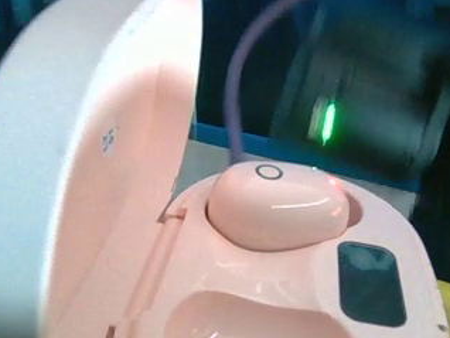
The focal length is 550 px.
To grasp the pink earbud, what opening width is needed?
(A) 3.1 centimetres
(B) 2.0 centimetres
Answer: (B) 2.0 centimetres
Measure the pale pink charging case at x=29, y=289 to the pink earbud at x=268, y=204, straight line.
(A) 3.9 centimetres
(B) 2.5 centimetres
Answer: (A) 3.9 centimetres
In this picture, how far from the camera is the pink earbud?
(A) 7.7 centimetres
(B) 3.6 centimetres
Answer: (A) 7.7 centimetres
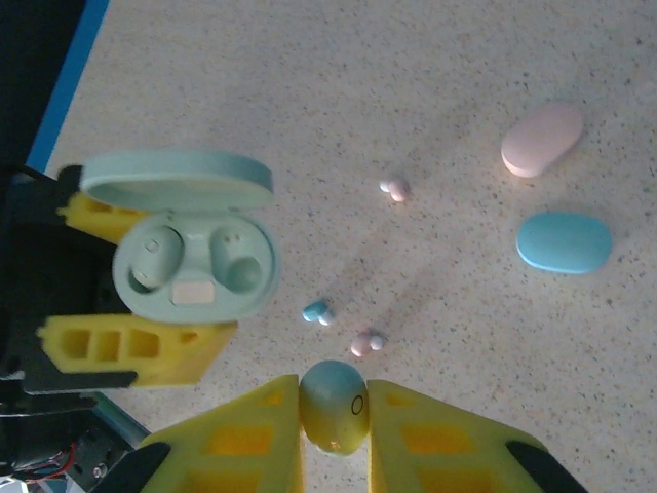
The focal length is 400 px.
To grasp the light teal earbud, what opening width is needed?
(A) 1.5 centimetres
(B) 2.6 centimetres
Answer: (A) 1.5 centimetres
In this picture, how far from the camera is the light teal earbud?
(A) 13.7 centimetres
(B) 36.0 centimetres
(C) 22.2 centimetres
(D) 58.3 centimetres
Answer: (A) 13.7 centimetres
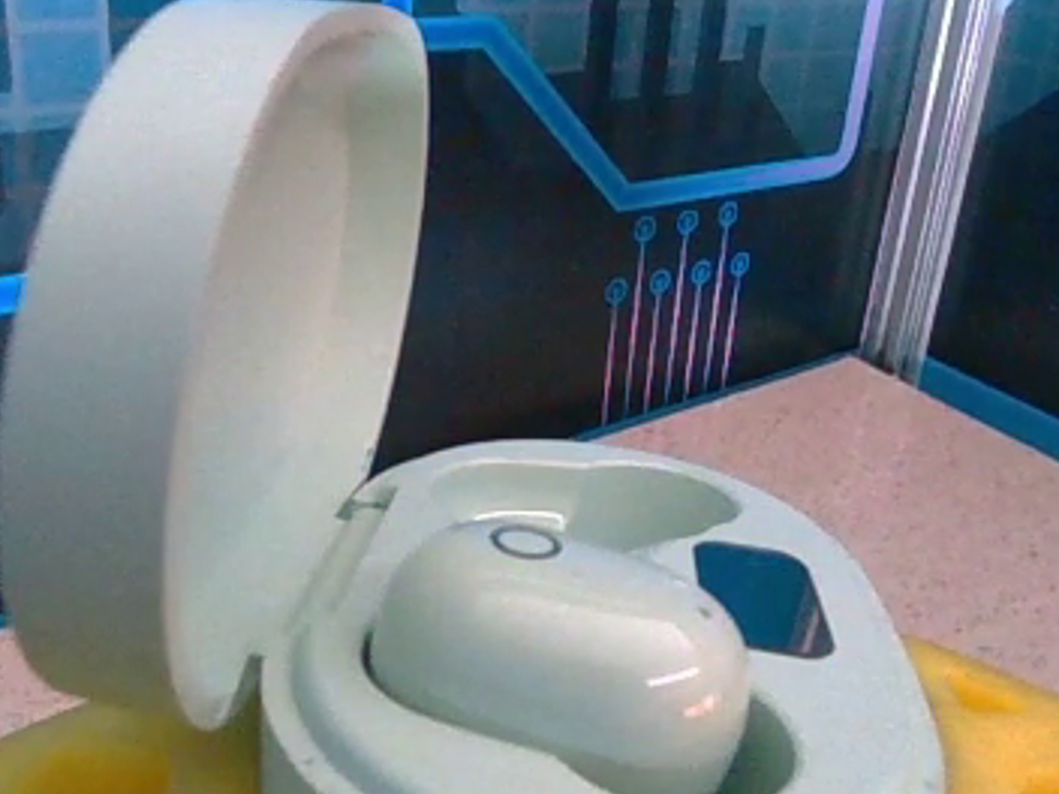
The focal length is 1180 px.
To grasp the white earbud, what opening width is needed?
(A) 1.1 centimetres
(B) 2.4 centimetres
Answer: (A) 1.1 centimetres
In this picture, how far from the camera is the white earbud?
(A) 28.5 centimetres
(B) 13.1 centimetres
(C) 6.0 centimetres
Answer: (C) 6.0 centimetres
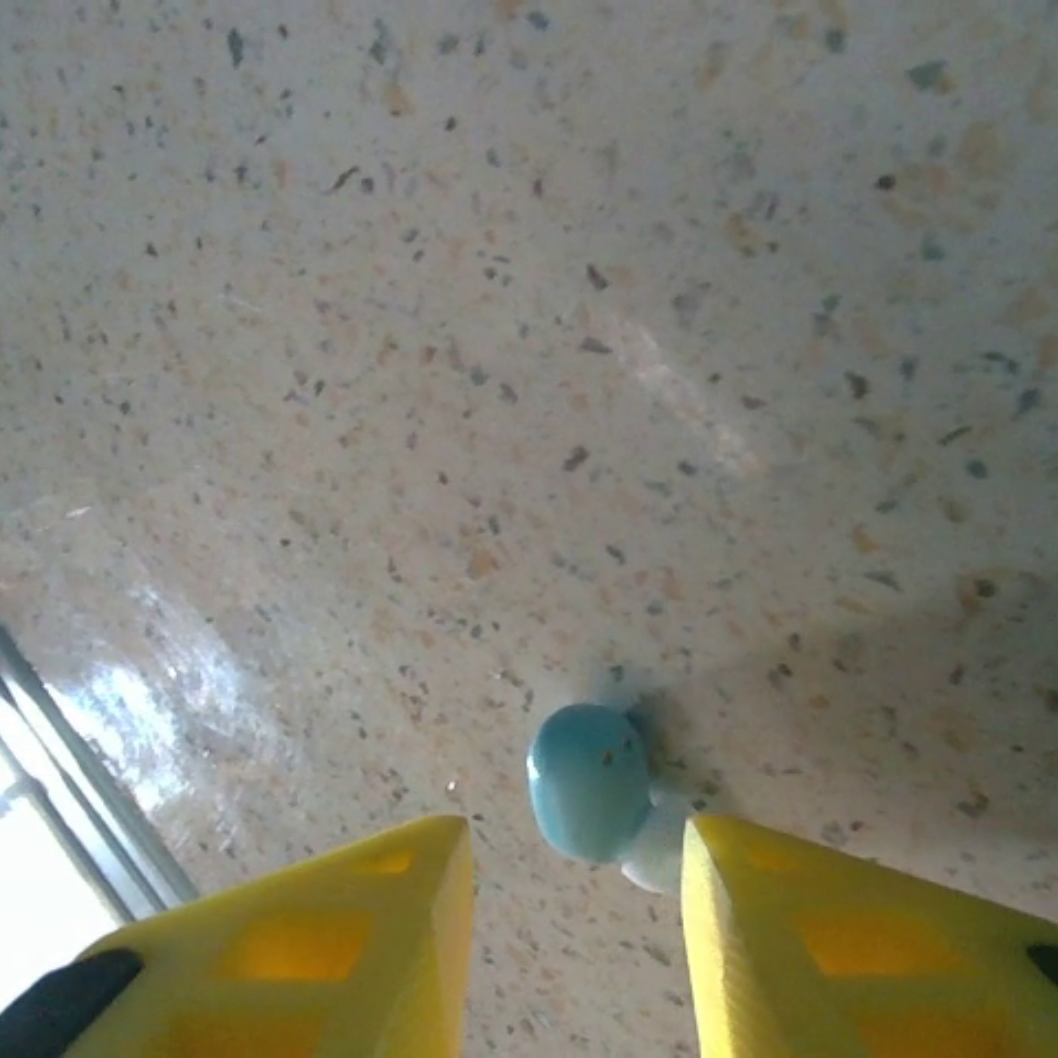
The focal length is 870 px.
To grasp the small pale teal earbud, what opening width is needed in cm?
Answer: 1.6 centimetres
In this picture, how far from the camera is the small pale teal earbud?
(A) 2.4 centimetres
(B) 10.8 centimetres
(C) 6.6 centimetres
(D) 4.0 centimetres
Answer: (B) 10.8 centimetres
